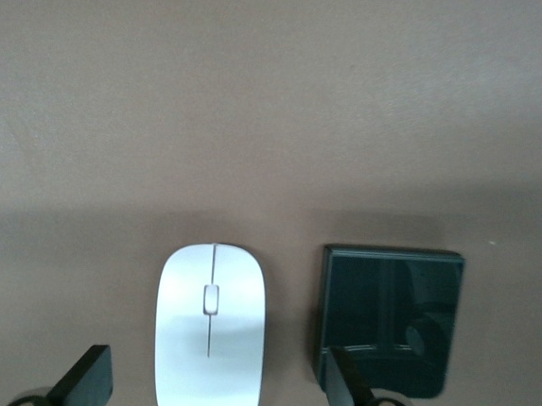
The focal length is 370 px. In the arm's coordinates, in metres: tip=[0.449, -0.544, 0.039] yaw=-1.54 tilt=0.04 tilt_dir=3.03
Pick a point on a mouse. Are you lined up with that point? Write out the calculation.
Mouse: at (211, 292)
Spot straight below the gripper: (222, 344)
Error right in the image: about -0.005 m
Error up in the image: about 0.028 m
Image right, in the arm's axes = (cos(yaw), sin(yaw)) = (cos(-1.54), sin(-1.54)) = (0.031, -1.000)
Image up, in the arm's axes = (-sin(yaw), cos(yaw)) = (1.000, 0.031)
Move = error right * image right + error up * image up = -0.005 * (0.031, -1.000) + 0.028 * (1.000, 0.031) = (0.028, 0.006) m
Target = tip + move = (0.449, -0.544) + (0.028, 0.006) = (0.477, -0.538) m
Distance to move = sqrt(0.028^2 + 0.006^2) = 0.029 m
Lined up (within 0.02 m)? 0.029 >= 0.02, so no
